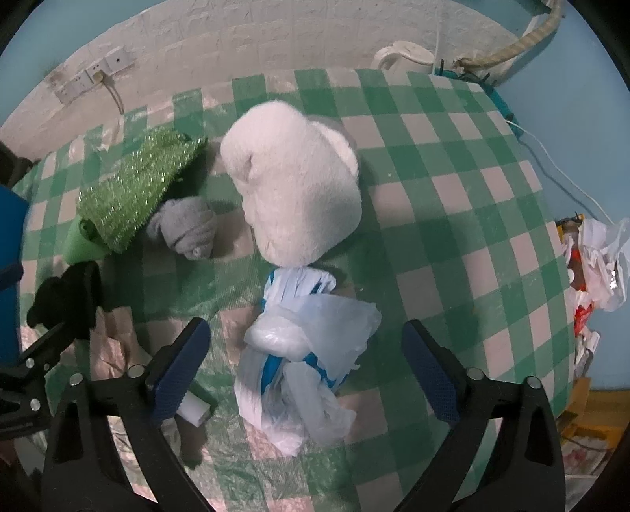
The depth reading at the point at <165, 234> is 12 centimetres.
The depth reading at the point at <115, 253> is 15 centimetres.
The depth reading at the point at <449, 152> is 17 centimetres.
